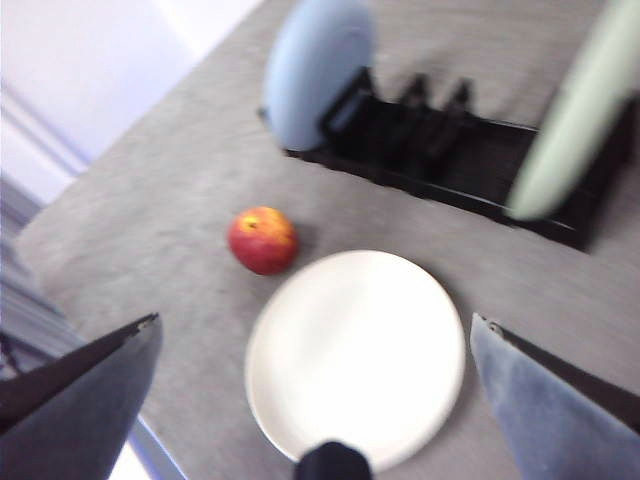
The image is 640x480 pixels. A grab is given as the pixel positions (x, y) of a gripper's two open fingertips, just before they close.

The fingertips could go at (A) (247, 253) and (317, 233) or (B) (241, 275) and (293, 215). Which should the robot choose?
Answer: B

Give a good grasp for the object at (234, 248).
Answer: [[234, 269], [296, 217]]

